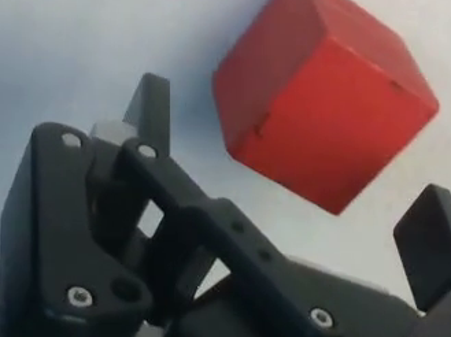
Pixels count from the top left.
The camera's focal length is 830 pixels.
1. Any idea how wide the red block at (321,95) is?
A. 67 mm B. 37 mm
A.
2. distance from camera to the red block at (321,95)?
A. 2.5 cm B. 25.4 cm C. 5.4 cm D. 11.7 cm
B.
